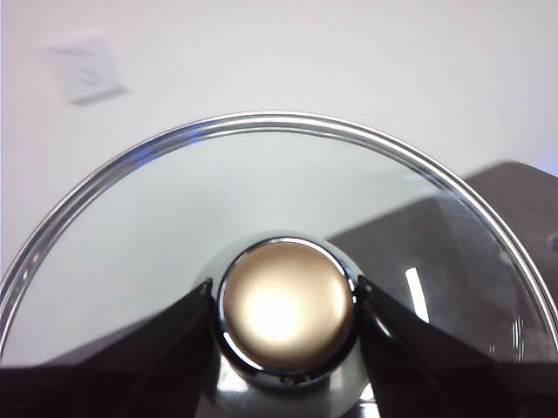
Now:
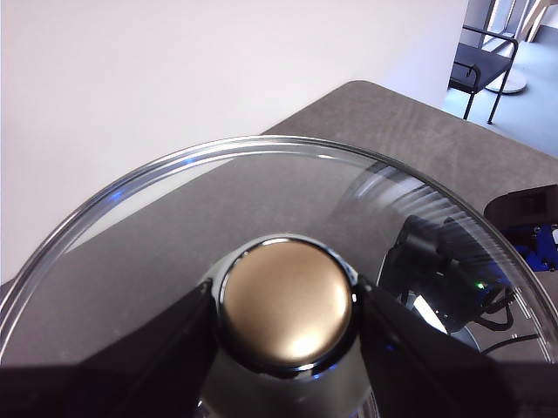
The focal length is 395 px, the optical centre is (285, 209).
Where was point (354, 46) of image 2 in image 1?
[510, 131]
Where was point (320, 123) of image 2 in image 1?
hidden
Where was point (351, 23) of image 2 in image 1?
[508, 110]
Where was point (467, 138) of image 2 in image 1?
out of view
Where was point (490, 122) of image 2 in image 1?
out of view
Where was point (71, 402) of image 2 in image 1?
on the gripper
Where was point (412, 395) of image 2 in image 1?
on the gripper
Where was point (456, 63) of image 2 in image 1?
out of view
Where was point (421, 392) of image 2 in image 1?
on the gripper
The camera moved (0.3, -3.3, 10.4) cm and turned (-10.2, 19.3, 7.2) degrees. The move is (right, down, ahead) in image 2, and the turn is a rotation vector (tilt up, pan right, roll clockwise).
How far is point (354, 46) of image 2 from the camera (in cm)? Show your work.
Match in image 1: (510, 131)
Lens distortion: small
With the camera's turn undone = (510, 131) rotated by (10.2, -19.3, -7.2) degrees = (350, 50)
Disparity in x = 350 - 354 = -4 px, too small to triangulate
Depth by eye ≈ 109.8 cm
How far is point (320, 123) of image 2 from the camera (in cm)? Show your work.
Match in image 1: hidden, so can't triangulate
Depth by eye ≈ 101.7 cm
